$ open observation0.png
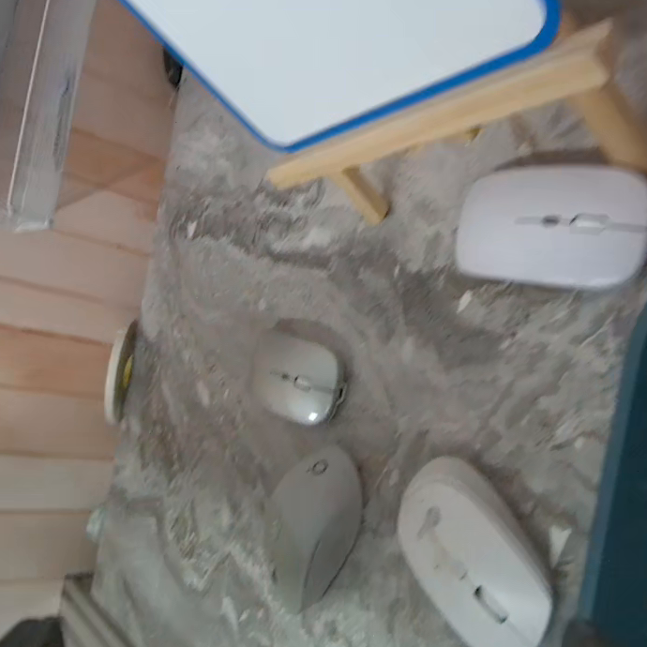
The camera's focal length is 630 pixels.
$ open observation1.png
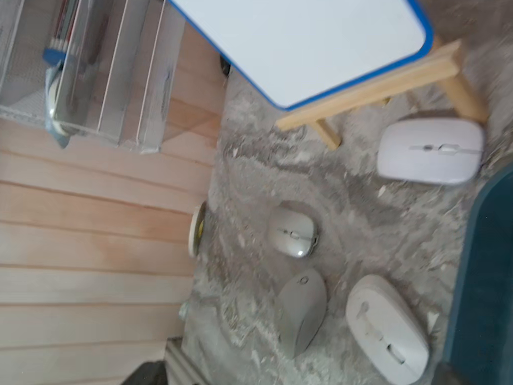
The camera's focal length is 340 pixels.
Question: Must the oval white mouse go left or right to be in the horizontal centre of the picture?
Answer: Left

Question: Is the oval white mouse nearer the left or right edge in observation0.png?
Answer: Right

